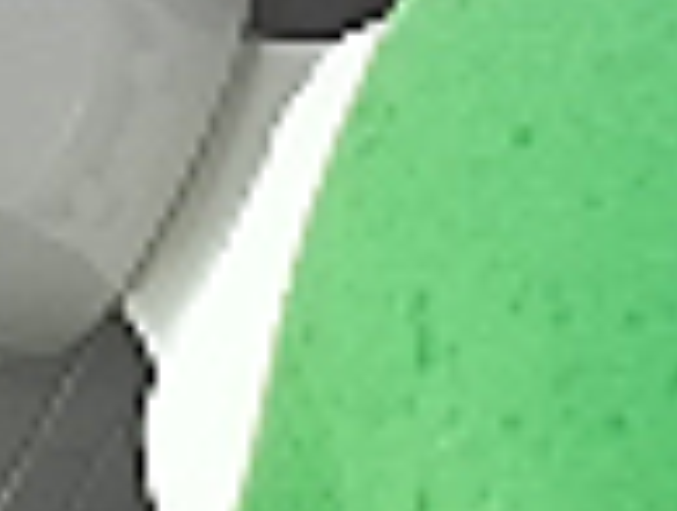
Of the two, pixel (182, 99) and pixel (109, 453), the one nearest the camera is pixel (182, 99).
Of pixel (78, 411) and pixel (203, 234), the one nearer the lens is pixel (203, 234).
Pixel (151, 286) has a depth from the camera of six hundred thirty-five millimetres.
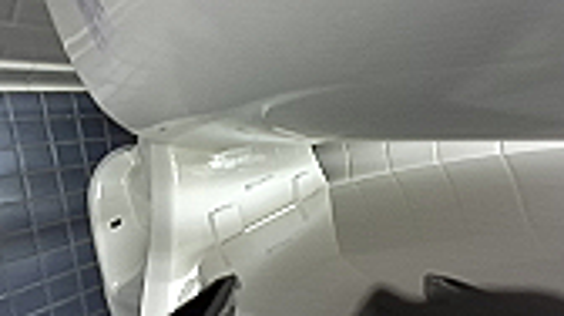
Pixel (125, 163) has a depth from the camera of six hundred thirty-six millimetres.
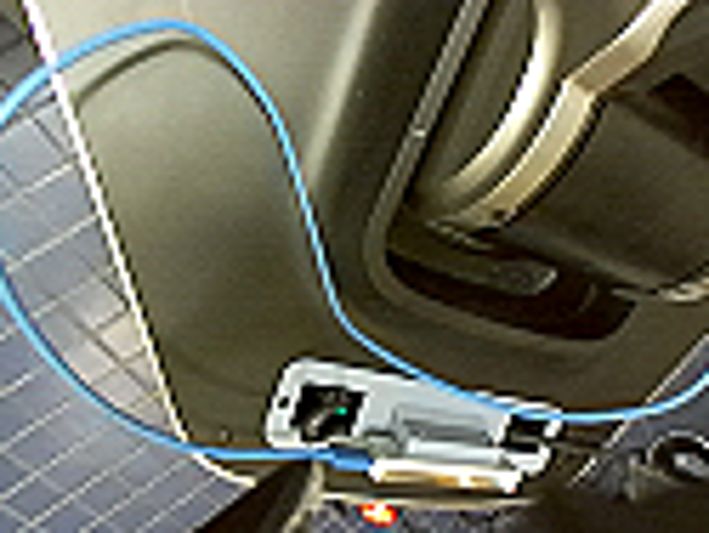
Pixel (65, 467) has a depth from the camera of six hundred thirty-three millimetres.
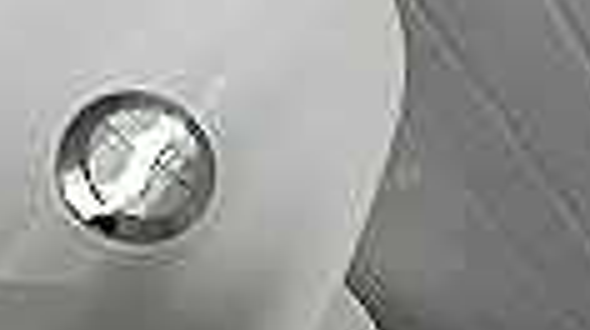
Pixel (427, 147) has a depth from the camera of four hundred sixty-four millimetres.
